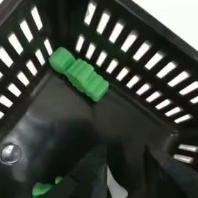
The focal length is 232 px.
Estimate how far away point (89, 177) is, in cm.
7.3
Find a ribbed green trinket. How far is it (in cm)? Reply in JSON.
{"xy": [80, 74], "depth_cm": 12.0}
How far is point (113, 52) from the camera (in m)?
0.111
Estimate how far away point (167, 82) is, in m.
0.108
